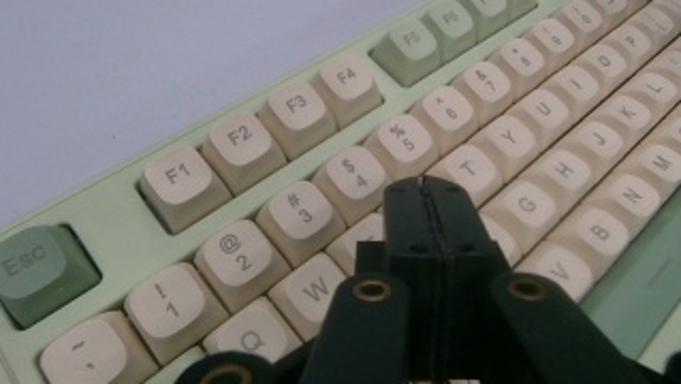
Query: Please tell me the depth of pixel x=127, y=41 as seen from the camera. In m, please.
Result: 0.203 m.
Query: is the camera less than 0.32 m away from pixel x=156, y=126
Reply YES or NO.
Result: YES.
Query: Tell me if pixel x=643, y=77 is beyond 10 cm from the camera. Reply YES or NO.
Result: YES.
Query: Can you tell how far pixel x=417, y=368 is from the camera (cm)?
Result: 7.5 cm.
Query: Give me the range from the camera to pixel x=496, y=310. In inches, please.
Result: 2.6 in.
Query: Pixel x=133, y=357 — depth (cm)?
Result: 10.4 cm.
